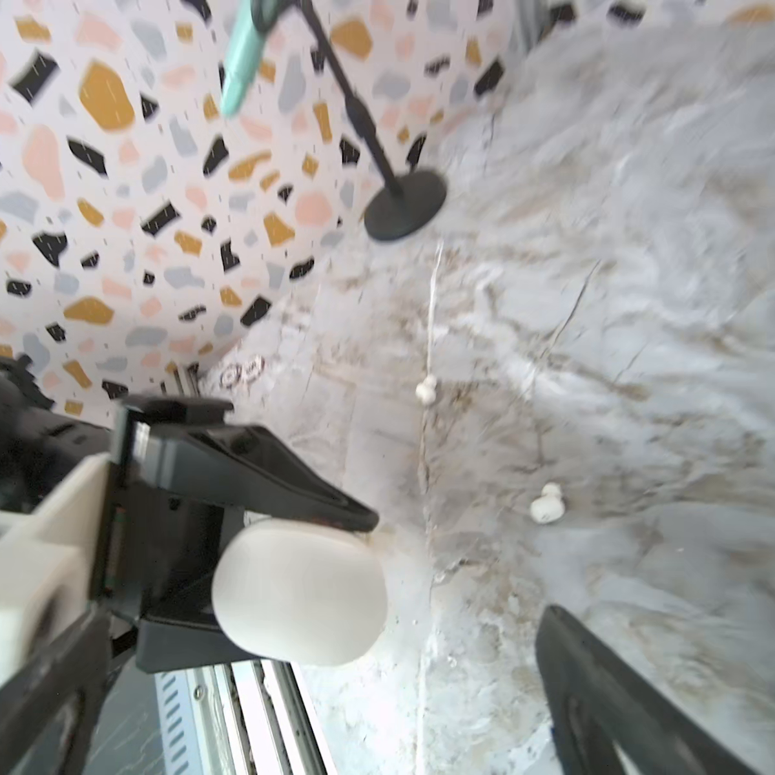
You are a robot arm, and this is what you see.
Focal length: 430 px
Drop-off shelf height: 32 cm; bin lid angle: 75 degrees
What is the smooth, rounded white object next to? The black gripper jaws.
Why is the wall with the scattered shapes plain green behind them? It isn't green; the background is pale pinkish-white.
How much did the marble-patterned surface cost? Can't tell from the photo.
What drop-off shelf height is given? The drop-off shelf height is given as 32 cm.
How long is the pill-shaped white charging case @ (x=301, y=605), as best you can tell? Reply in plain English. Judging from the image, the pill-shaped white charging case @ (x=301, y=605) is about 5.7 cm long.
